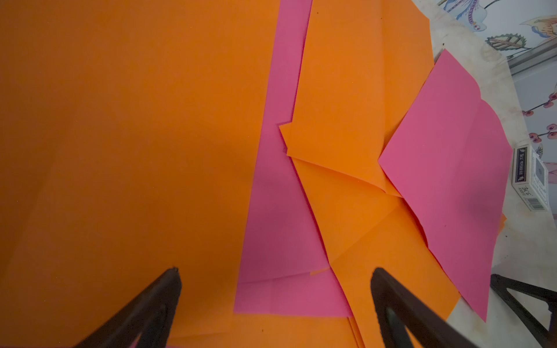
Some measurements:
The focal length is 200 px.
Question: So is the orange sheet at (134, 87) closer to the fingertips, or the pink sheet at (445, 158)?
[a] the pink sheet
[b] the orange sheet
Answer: b

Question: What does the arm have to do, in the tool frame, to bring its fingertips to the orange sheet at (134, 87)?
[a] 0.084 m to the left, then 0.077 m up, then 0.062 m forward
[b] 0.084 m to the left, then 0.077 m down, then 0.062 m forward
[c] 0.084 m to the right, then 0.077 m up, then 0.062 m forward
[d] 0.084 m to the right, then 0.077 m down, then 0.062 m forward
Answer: a

